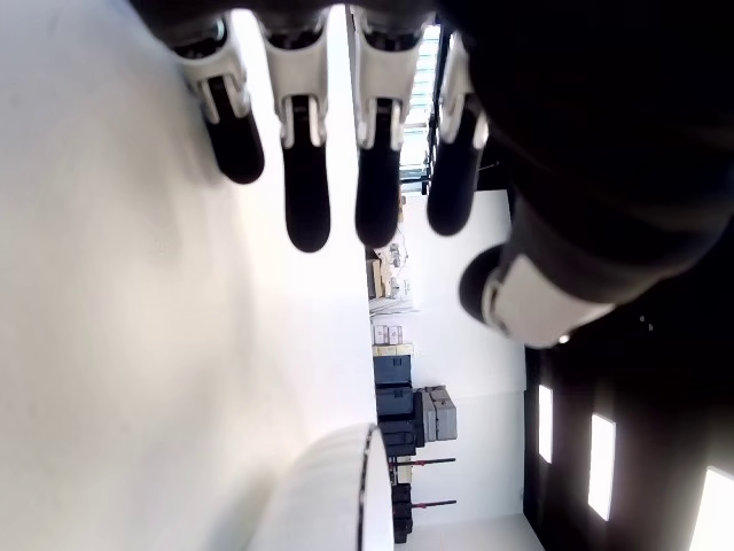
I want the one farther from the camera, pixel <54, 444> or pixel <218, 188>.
pixel <218, 188>
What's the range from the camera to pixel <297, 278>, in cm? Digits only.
18.8
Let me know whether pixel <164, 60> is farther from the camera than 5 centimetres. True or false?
True.
